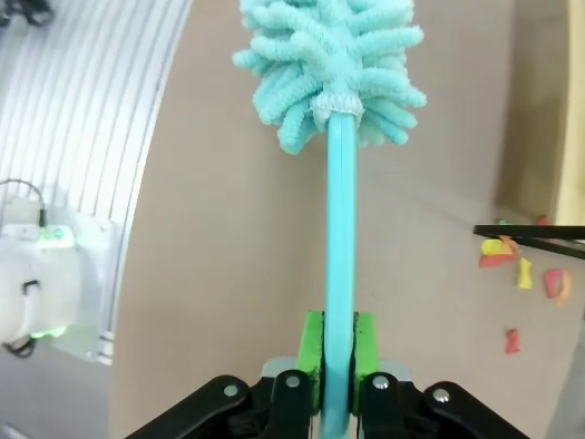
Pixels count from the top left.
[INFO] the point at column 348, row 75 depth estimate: 0.133 metres
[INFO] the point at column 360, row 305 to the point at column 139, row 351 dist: 0.277 metres
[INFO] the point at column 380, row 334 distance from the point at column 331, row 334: 0.320 metres
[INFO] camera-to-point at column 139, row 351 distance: 0.469 metres
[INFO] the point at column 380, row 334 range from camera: 0.430 metres
